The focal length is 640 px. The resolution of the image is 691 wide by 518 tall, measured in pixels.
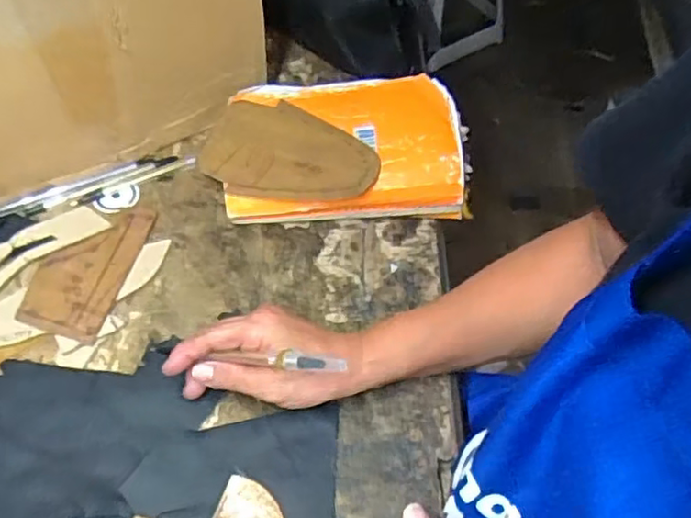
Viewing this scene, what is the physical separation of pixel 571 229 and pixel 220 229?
29.0 centimetres

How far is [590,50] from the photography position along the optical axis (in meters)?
1.98

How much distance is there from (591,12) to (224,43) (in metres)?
1.75

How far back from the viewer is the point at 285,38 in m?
0.72

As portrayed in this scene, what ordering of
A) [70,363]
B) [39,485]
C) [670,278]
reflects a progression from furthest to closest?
[70,363], [39,485], [670,278]

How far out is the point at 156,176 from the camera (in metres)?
0.59

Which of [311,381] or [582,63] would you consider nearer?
[311,381]

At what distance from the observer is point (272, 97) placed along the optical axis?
59.8cm

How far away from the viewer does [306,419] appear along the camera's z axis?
45.0 cm

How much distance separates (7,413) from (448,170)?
1.233 feet

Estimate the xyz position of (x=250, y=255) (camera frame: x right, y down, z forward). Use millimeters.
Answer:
(-79, -3, 541)

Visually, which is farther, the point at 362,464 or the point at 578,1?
the point at 578,1

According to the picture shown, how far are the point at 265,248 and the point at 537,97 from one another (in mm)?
1487

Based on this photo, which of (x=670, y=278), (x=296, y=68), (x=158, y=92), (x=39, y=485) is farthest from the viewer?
(x=296, y=68)

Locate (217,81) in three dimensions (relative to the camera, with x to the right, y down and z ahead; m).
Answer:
(-0.118, -0.163, 0.602)

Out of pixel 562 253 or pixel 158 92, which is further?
pixel 158 92

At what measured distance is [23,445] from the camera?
434 millimetres

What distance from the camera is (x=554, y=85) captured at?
1.91 meters

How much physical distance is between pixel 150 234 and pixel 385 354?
247 millimetres

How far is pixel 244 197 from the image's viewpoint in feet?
1.79

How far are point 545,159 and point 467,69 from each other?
35.0 centimetres

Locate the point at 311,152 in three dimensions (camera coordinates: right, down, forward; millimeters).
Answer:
(-29, -92, 560)

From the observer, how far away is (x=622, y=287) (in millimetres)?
246
